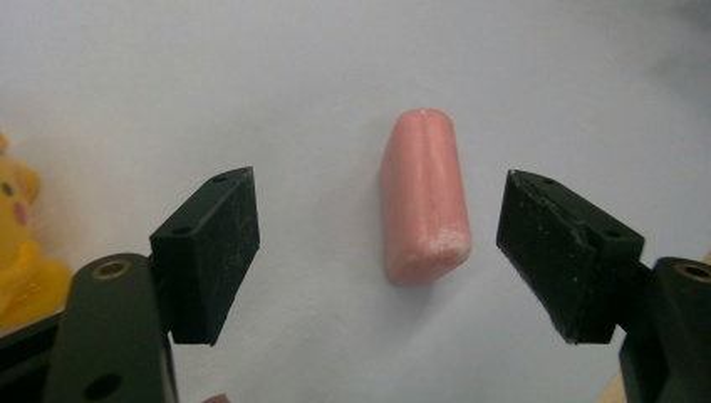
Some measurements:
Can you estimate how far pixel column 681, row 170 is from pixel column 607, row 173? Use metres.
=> 0.057 m
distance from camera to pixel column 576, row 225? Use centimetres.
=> 7.9 cm
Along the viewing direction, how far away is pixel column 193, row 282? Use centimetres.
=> 7.5 cm
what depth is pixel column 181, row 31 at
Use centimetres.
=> 25.1 cm
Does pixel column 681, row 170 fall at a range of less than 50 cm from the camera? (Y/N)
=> Y
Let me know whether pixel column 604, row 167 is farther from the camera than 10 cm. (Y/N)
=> Y
